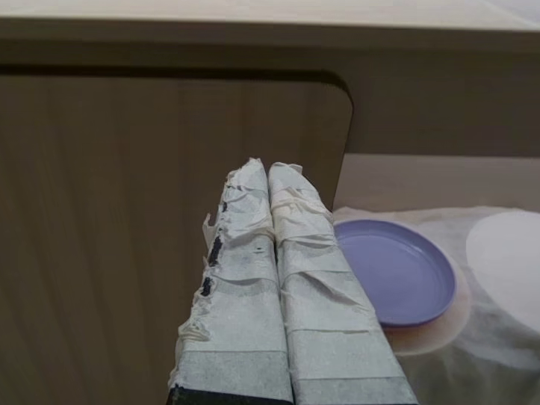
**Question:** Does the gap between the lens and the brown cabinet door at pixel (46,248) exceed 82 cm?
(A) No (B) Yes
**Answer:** A

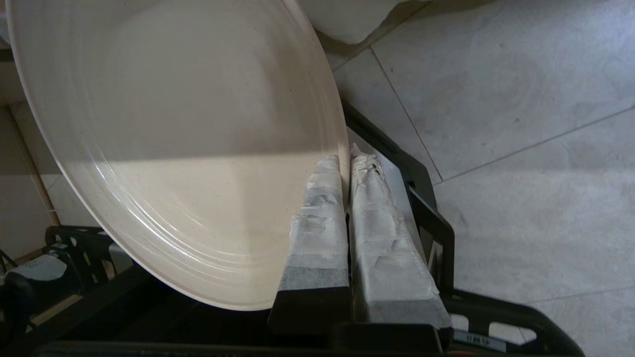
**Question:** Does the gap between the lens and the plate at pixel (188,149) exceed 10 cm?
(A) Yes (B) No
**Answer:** A

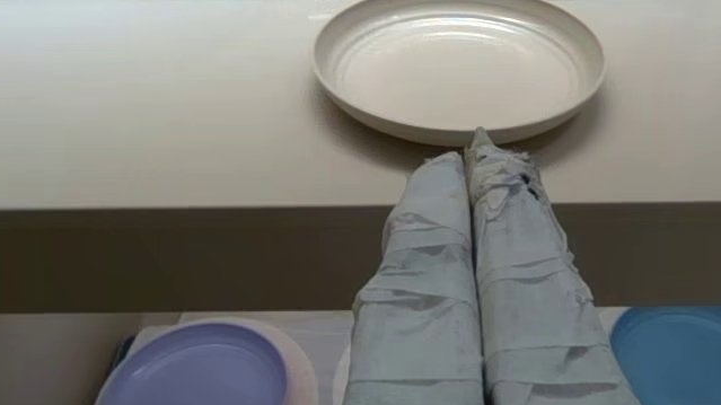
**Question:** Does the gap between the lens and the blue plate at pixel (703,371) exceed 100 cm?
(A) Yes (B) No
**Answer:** B

